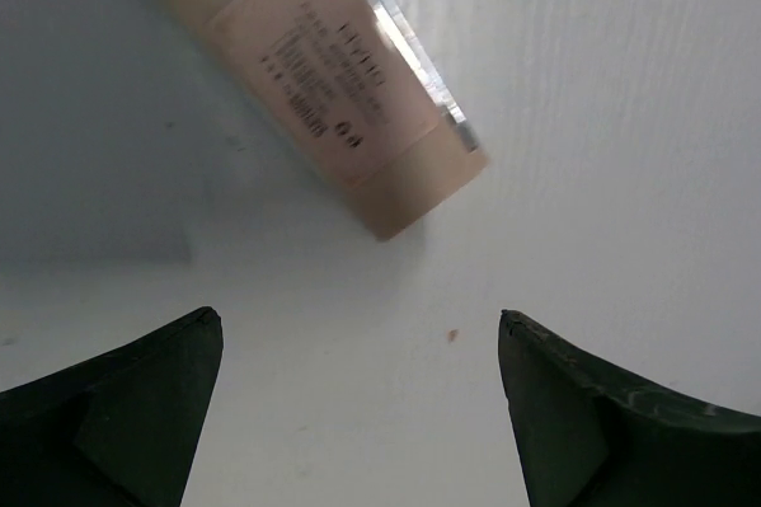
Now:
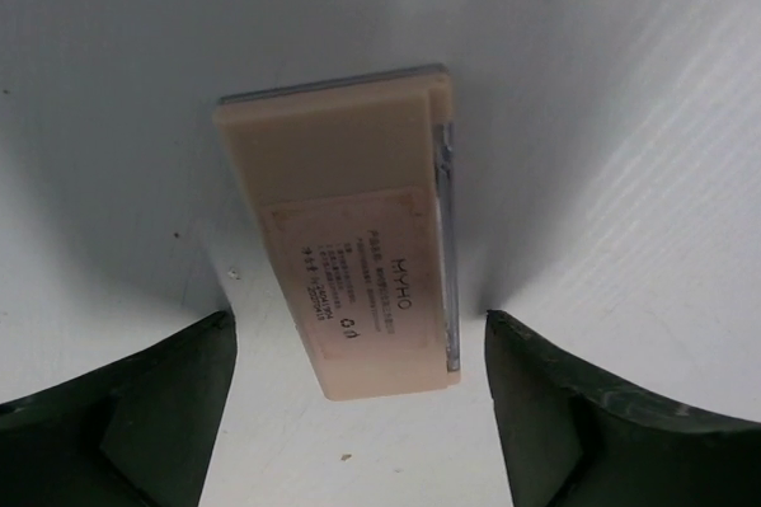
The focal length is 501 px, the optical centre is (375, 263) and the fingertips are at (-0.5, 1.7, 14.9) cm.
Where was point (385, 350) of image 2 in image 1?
[394, 147]
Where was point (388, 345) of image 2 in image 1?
[393, 139]
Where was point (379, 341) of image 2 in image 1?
[382, 138]
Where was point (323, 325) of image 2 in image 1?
[325, 143]
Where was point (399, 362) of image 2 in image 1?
[416, 157]
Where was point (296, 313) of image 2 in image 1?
[295, 140]
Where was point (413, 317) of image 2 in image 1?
[394, 90]
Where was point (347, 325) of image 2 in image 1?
[344, 132]
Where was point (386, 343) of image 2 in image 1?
[390, 138]
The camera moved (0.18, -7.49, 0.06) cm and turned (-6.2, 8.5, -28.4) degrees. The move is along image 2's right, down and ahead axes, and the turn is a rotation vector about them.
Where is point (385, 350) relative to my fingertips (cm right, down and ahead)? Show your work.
Same point in image 1: (394, 147)
Lens distortion: small
Without the rotation = (394, 147) rotated by (6.2, -8.5, 28.4) degrees = (390, 96)
Parallax in y = 96 − 350 = -254 px
Pixels from centre = 96 − 263 = -167 px
Depth = (focal length × move down − pixels from centre × move ahead) / parallax = (501 × (-7.49) − (-167) × 0.06) / (-254) = (-3752.49 − (-10.02)) / (-254) = -3742.47 / (-254) = 14.7 cm
Right of the camera = (x − centre x) × depth / focal length = (385 − 375) × 14.7 / 501 = 0.3 cm
Down from the camera = (y − centre y) × depth / focal length = (350 − 263) × 14.7 / 501 = 2.6 cm
Offset = (right, down, depth) − fingertips = (0.3, 2.6, 14.7) − (-0.5, 1.7, 14.9) = (0.8, 0.9, -0.2) cm
Between the fingers? yes
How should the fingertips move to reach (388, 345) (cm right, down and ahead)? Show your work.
Same point in image 1: (393, 139)
Lens distortion: small
Without the rotation = (393, 139) rotated by (6.2, -8.5, 28.4) degrees = (393, 89)
Parallax in y = 89 − 345 = -256 px
Pixels from centre = 89 − 263 = -174 px
Depth = (focal length × move down − pixels from centre × move ahead) / parallax = (501 × (-7.49) − (-174) × 0.06) / (-256) = (-3752.49 − (-10.44)) / (-256) = -3742.05 / (-256) = 14.6 cm
Right of the camera = (x − centre x) × depth / focal length = (388 − 375) × 14.6 / 501 = 0.4 cm
Down from the camera = (y − centre y) × depth / focal length = (345 − 263) × 14.6 / 501 = 2.4 cm
Offset = (right, down, depth) − fingertips = (0.4, 2.4, 14.6) − (-0.5, 1.7, 14.9) = (0.9, 0.7, -0.3) cm
Between the fingers? yes
